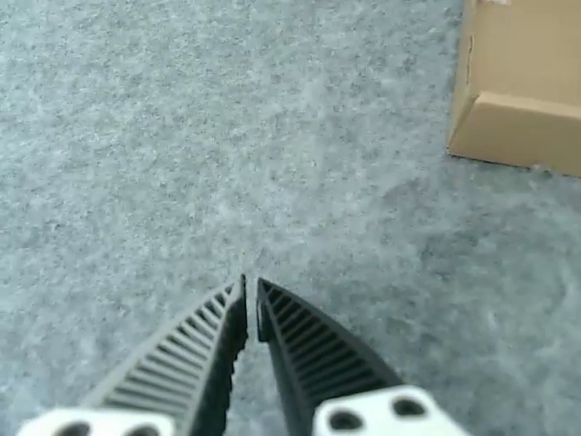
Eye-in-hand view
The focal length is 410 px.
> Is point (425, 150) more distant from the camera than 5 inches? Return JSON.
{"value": true}
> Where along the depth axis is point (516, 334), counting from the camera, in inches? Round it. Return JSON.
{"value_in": 7}
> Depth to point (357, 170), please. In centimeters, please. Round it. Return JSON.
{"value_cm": 20}
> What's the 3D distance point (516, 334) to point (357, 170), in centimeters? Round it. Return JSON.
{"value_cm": 10}
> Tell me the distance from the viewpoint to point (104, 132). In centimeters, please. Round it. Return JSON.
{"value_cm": 22}
